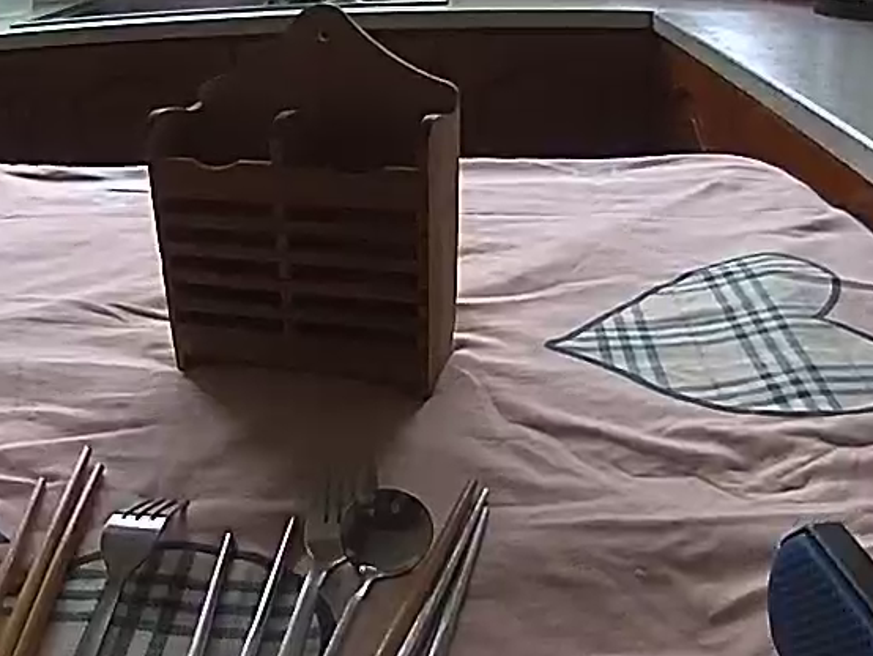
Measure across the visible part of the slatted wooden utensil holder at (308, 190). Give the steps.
Real span ≈ 18.9 cm
Opposite edges: (300, 369), (306, 9)
Apparent span = √((306 − 300)² + (369 − 9)²) = 360 px
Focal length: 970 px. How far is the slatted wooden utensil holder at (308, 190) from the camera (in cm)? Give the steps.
Distance from the camera = focal length × real span ÷ apparent span = 970 × 18.9 ÷ 360 = 50.9 cm
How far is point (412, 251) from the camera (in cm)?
46.2
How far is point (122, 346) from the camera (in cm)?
54.2
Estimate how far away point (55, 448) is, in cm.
43.5
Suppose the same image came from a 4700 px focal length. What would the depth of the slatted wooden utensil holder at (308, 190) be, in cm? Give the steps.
Distance from the camera = focal length × real span ÷ apparent span = 4700 × 18.9 ÷ 360 = 246.8 cm
